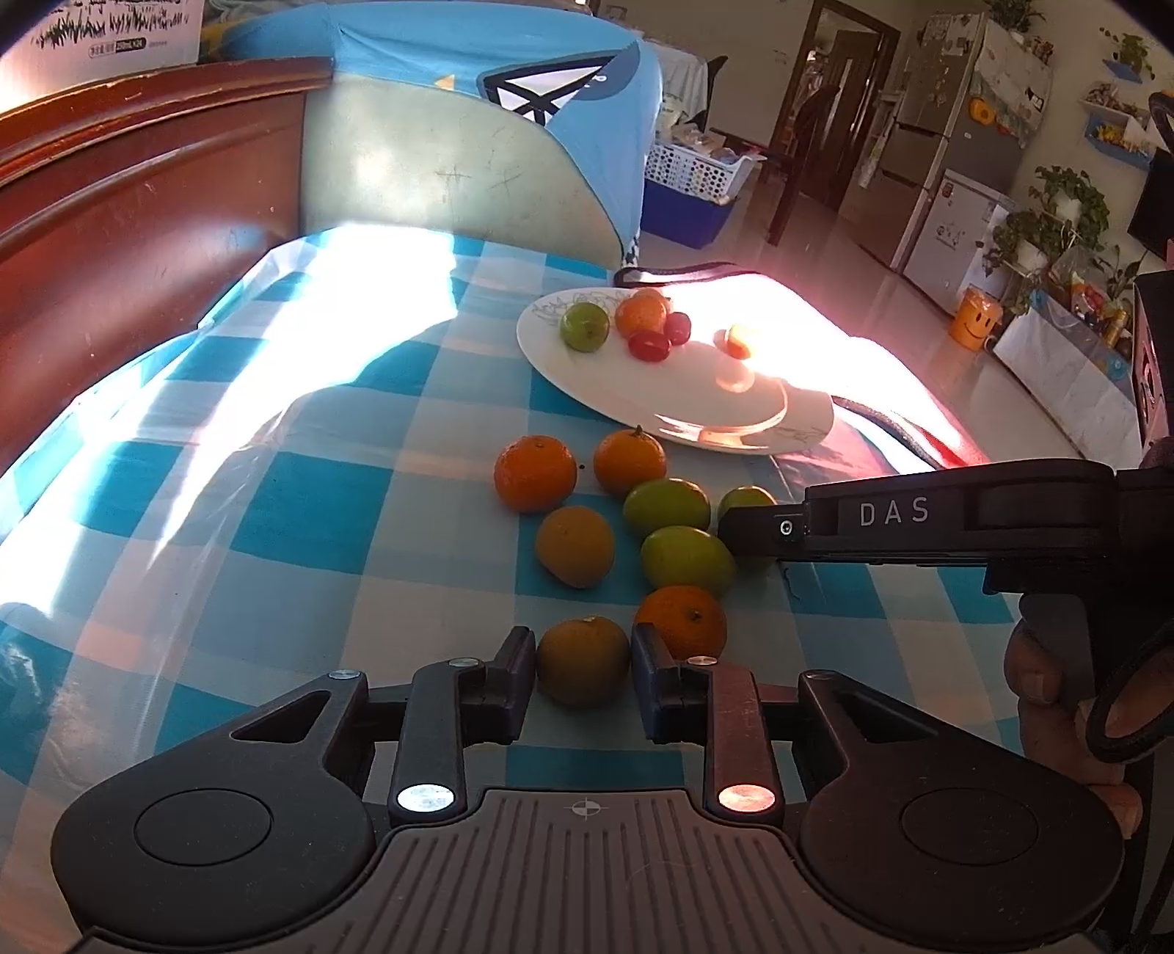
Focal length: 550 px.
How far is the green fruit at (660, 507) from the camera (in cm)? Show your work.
Actual size: about 3.4 cm
Edges: (623, 513), (708, 500)
Size in pixels = sqrt((708 - 623)^2 + (513 - 500)^2) = 86 px
Distance = focal length * actual size / size in pixels = 550 * 3.4 / 86 = 21.7 cm
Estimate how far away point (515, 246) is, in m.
0.455
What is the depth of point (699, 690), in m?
0.102
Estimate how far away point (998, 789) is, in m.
0.050
